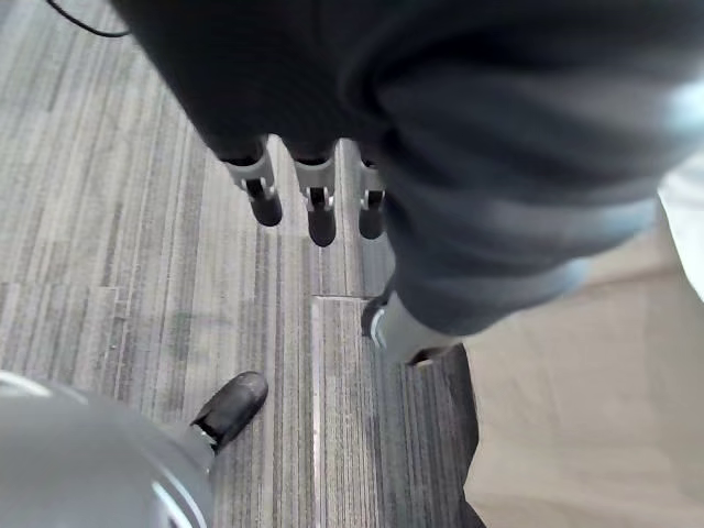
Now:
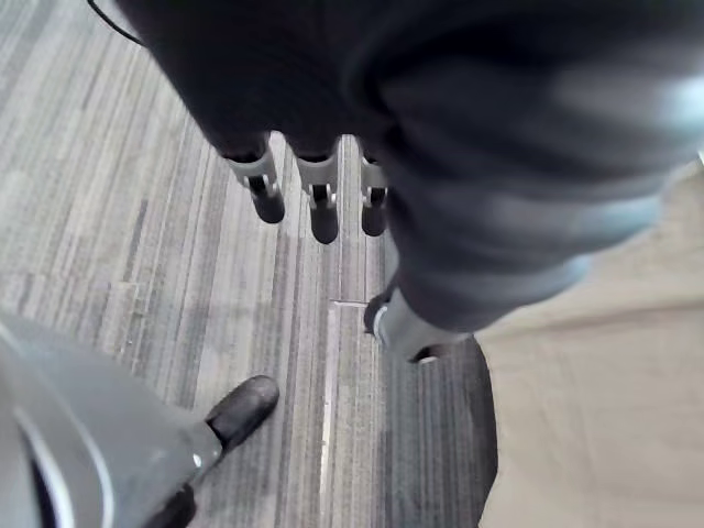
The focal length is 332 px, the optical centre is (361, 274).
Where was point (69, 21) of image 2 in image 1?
[30, 19]
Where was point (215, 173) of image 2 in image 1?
[189, 173]
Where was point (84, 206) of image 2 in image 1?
[55, 210]
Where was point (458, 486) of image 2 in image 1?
[442, 462]
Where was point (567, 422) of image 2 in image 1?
[537, 389]
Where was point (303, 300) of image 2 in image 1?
[286, 296]
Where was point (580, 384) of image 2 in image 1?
[546, 354]
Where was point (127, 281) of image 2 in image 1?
[106, 285]
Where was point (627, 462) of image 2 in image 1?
[589, 418]
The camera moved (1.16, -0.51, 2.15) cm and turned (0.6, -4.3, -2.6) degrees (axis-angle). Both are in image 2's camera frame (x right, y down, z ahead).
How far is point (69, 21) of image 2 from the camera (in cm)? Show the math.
In image 1: (30, 19)
Lens distortion: too large to triangulate
Depth by eye ~ 65.4 cm
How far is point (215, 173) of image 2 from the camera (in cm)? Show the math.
In image 1: (189, 173)
Lens distortion: small
With the camera's turn undone = (189, 173) rotated by (-0.6, 4.3, 2.6) degrees = (224, 173)
Parallax in x = 224 - 215 = 9 px, too small to triangulate
Depth by eye ~ 62.0 cm
